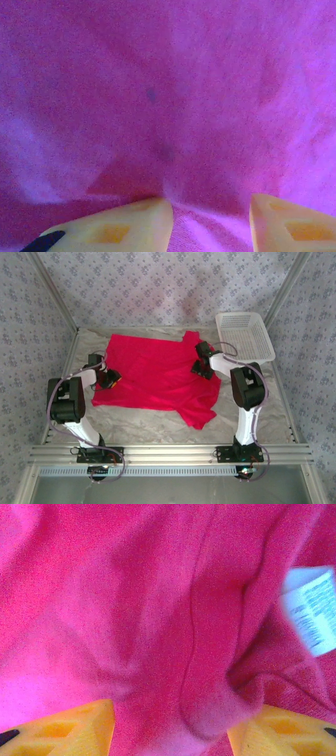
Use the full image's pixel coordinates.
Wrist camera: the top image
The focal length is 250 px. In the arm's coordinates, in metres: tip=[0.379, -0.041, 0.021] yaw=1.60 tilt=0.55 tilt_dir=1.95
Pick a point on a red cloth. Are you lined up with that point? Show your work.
Red cloth: at (201, 88)
Where the gripper would land: (200, 200)
Offset right in the picture: about 0.000 m
Offset up in the picture: about 0.044 m
Picture right, in the arm's axes = (cos(yaw), sin(yaw)) = (cos(1.60), sin(1.60)) = (-0.029, 1.000)
Picture up, in the arm's axes = (-sin(yaw), cos(yaw)) = (-1.000, -0.029)
Move = offset right * picture right + offset up * picture up = 0.000 * (-0.029, 1.000) + 0.044 * (-1.000, -0.029) = (-0.044, -0.001) m
Goal = tip + move = (0.379, -0.041) + (-0.044, -0.001) = (0.335, -0.042) m
Distance to move = sqrt((-0.044)^2 + (-0.001)^2) = 0.044 m
Lined up (within 0.02 m)? 0.044 >= 0.02, so no
